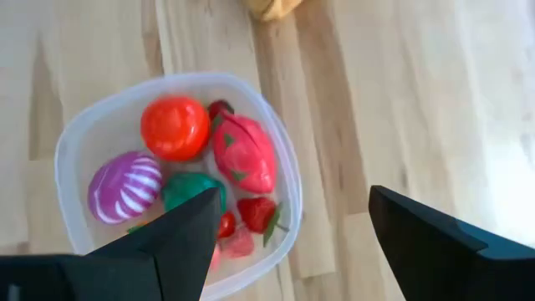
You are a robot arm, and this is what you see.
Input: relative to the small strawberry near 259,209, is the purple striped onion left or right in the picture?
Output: Left.
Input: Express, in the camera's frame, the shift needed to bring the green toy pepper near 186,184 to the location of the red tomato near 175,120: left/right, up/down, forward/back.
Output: Left 6 millimeters, up 46 millimeters, back 5 millimeters.
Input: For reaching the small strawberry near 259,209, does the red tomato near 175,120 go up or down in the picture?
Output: Down.
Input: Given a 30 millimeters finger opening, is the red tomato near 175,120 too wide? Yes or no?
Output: Yes.
